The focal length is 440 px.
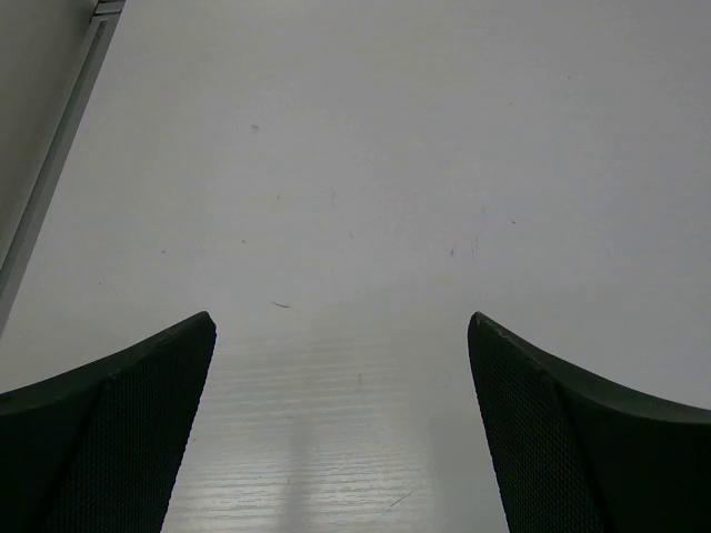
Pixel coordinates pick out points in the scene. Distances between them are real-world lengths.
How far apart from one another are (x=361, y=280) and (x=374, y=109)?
162 millimetres

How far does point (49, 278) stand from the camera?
0.283 m

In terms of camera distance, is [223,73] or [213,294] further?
[223,73]

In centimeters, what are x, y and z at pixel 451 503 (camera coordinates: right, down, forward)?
(4.5, 11.0, 20.4)

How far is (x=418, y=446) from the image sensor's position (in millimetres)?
218

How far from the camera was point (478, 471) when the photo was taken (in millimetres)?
211

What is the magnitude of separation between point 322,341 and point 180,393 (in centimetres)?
13.4

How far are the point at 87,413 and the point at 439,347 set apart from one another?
0.632 ft

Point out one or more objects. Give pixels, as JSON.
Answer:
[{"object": "thin metal rail", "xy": [56, 178]}]

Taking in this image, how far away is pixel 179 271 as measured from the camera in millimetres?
280

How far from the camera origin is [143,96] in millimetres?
380

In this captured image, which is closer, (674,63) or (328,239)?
(328,239)

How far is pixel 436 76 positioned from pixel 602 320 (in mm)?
244

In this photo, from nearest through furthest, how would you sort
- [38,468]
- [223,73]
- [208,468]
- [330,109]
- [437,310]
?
[38,468]
[208,468]
[437,310]
[330,109]
[223,73]

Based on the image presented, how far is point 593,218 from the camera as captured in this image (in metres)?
0.287

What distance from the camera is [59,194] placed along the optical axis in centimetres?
32.2

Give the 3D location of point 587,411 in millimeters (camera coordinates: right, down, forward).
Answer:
(38, 23, 71)

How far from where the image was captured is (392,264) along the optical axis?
0.902 feet
